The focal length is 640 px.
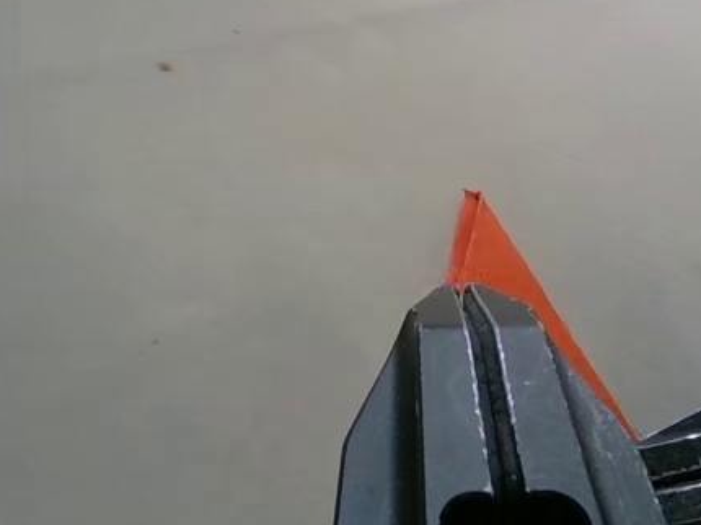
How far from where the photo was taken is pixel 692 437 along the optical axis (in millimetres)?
114

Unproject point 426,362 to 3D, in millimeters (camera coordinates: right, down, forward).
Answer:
(9, 11, 71)

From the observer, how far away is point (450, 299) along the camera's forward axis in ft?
0.28

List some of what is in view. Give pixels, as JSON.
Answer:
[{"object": "narrow orange wedge", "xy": [499, 258]}]

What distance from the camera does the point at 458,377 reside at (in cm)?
6.9

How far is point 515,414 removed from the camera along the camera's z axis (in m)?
0.06

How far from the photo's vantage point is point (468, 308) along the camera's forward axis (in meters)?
0.08

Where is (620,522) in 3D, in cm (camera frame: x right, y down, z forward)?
(2.5, 2.4, 5.6)

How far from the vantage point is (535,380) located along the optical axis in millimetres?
67

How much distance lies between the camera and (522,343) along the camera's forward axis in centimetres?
7.2

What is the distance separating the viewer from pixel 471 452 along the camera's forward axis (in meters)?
0.06

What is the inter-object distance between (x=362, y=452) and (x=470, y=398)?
0.040ft
